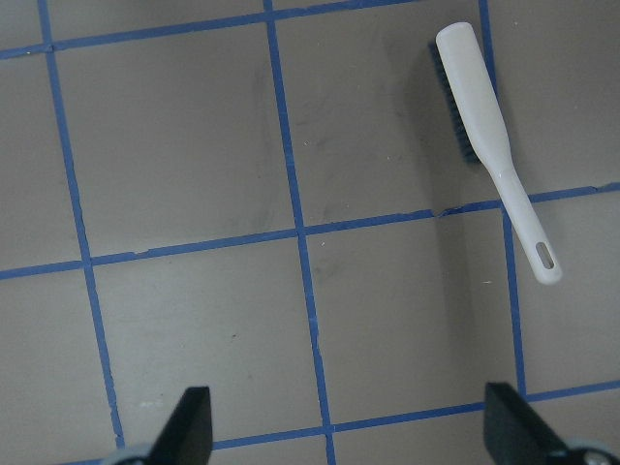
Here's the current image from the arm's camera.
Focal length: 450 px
1. Give me the width of the handle at 537,246, please.
For the handle at 537,246, the width is 0.022 metres.
2. how long the handle at 537,246 in real life
Measured end to end, the handle at 537,246 is approximately 0.120 metres.
